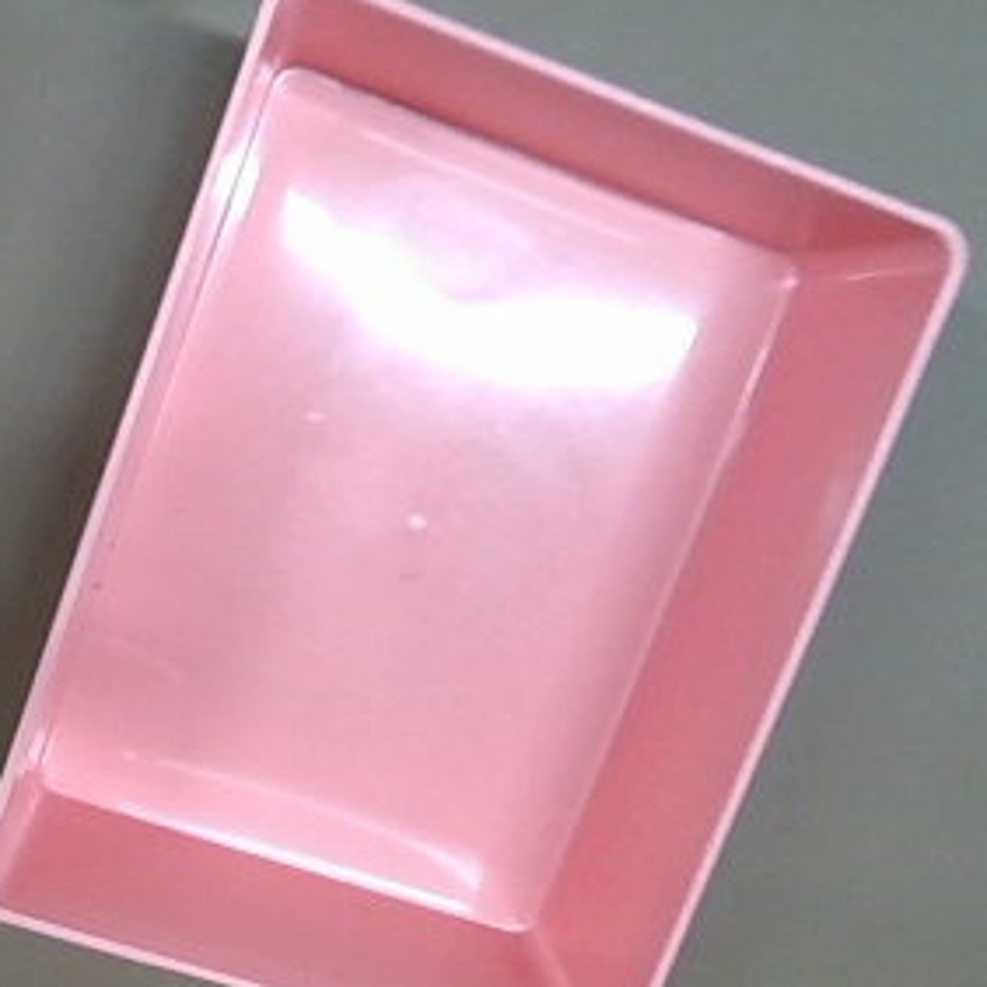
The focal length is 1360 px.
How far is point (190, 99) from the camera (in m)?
0.50
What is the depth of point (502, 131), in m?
0.50
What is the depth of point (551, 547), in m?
0.54
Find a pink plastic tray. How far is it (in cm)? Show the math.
Pixel: (533, 369)
Opposite edges: (124, 429), (780, 692)
Size in the image = sqrt((780 - 124)**2 + (692 - 429)**2) = 707 px
Actual size ~ 25.5 cm
Distance = focal length * actual size / size in the image = 1360 * 25.5 / 707 = 49.1 cm
